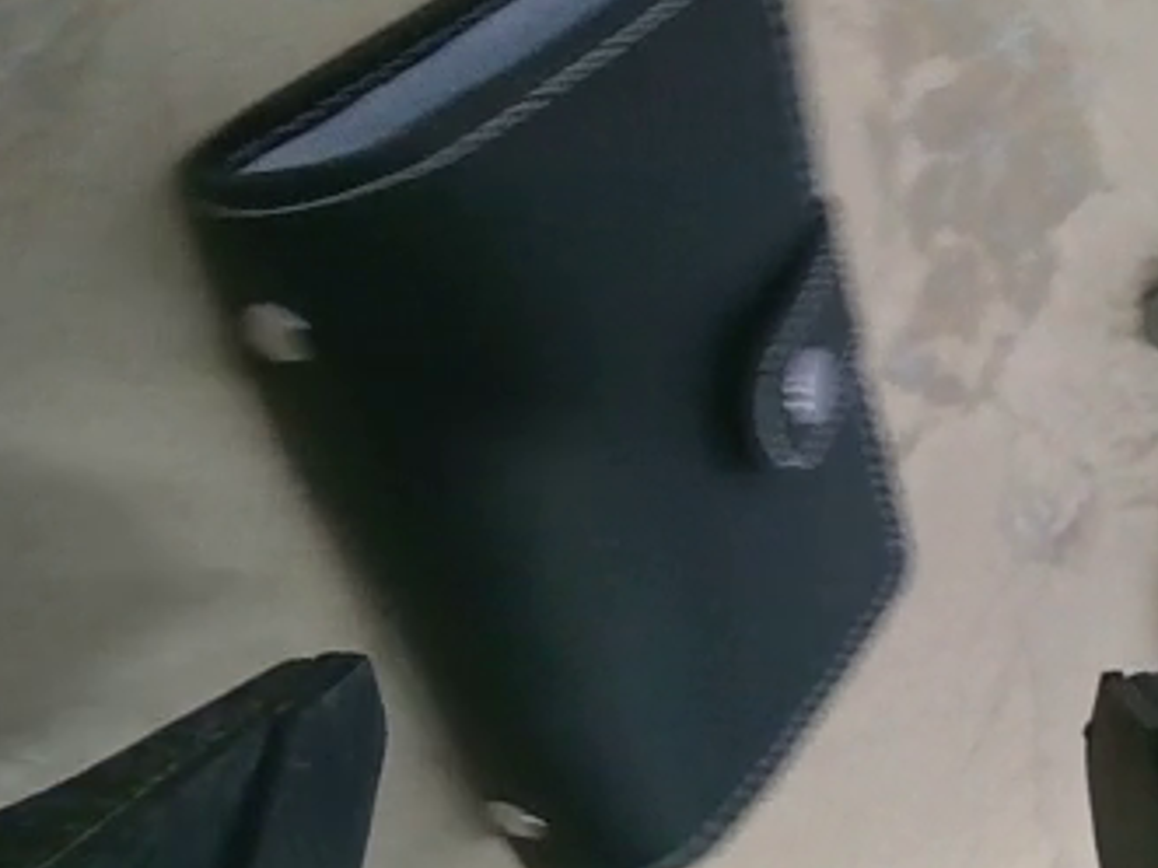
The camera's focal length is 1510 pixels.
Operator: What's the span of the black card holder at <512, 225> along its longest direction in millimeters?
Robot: ~104 mm
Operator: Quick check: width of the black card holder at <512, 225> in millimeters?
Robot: ~68 mm
